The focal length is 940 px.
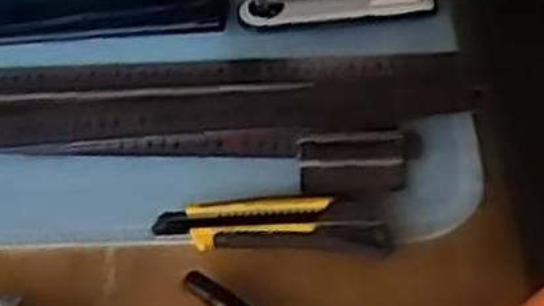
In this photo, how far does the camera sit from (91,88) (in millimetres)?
705

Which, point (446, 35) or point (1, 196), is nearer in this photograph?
point (1, 196)

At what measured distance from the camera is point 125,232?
0.62 metres

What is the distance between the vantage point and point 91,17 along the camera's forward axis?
0.73m

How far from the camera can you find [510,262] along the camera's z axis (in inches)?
23.82

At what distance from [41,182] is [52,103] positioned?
0.07 m

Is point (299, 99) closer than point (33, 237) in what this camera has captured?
No

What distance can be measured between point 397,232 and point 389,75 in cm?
14.6

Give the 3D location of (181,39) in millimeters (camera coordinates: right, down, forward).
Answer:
(-70, -88, 726)

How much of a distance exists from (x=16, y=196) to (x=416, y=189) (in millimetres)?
272

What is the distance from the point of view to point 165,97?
2.266 ft

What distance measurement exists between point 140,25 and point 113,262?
0.685ft

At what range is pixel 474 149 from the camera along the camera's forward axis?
0.64 m

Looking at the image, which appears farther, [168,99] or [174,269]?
[168,99]

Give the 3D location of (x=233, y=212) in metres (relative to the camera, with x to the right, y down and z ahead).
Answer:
(-0.025, 0.038, 0.604)

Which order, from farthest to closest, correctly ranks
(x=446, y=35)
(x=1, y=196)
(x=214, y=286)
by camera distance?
(x=446, y=35) > (x=1, y=196) > (x=214, y=286)

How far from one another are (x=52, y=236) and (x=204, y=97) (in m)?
0.15

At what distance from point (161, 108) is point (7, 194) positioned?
125 mm

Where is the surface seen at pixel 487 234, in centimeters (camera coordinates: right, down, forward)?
(13.9, 5.3, 60.8)

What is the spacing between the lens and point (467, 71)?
0.69 meters

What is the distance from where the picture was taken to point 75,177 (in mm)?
648

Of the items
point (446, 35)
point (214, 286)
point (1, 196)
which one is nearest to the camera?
point (214, 286)

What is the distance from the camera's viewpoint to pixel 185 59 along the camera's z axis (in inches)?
28.61
